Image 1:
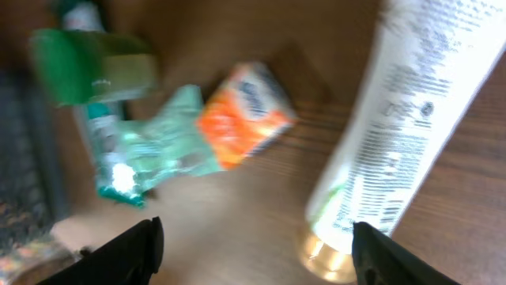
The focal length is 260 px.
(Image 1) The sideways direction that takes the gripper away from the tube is left.
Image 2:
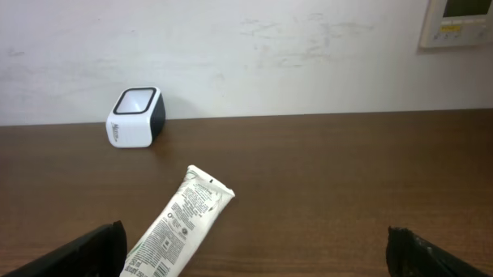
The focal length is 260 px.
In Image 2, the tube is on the left.
